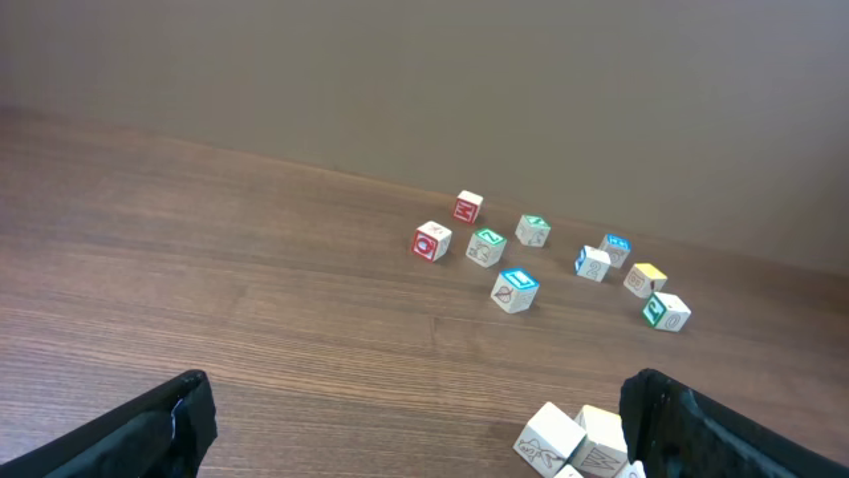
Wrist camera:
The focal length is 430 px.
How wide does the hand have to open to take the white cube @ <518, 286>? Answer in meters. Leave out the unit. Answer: 0.038
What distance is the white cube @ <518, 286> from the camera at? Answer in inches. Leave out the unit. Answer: 16.2
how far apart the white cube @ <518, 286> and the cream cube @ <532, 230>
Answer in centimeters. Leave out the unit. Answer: 15.4
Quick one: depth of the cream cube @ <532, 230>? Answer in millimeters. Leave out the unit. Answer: 548
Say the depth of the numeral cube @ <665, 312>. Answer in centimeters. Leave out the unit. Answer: 45.0
